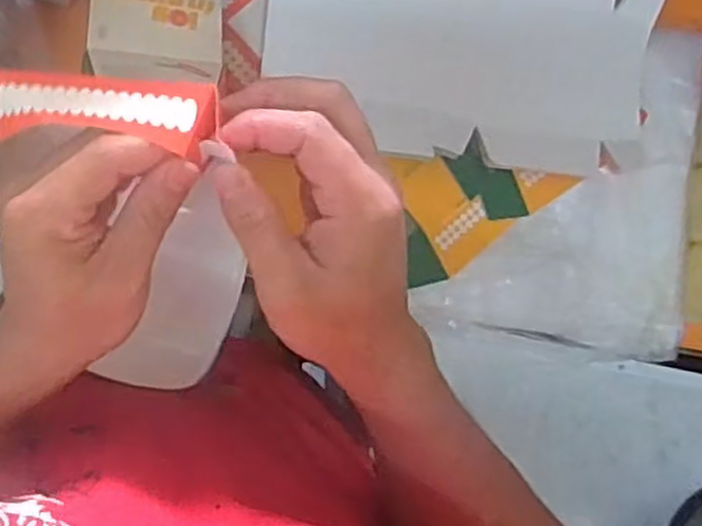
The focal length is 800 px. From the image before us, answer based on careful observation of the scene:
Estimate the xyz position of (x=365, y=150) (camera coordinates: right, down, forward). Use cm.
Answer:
(0.4, -5.0, 35.5)

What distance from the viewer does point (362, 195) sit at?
1.090ft

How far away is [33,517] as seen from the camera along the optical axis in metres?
0.301

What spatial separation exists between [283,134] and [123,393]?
0.179m

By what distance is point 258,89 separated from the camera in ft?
1.158

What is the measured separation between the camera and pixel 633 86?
0.726 metres

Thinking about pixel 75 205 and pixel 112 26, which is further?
pixel 112 26

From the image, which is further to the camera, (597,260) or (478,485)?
(597,260)

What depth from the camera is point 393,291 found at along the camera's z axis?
36.6 cm

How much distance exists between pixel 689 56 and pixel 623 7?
0.261 ft

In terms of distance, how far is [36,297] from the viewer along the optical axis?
0.329 m

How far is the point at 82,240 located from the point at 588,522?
1.829 feet

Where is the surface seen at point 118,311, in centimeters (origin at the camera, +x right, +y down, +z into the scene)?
(-10.6, 2.2, 34.7)

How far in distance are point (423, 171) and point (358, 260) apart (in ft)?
1.184

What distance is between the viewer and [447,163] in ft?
2.254

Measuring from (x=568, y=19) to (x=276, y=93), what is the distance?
0.433 metres

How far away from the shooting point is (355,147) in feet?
1.158

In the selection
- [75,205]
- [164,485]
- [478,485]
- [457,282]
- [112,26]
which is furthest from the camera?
[457,282]

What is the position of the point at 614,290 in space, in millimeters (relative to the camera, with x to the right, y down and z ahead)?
(214, 22, 714)

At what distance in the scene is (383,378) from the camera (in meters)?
0.376

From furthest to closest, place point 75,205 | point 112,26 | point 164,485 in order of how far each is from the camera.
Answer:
point 112,26 → point 164,485 → point 75,205

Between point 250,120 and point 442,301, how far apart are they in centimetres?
39.4
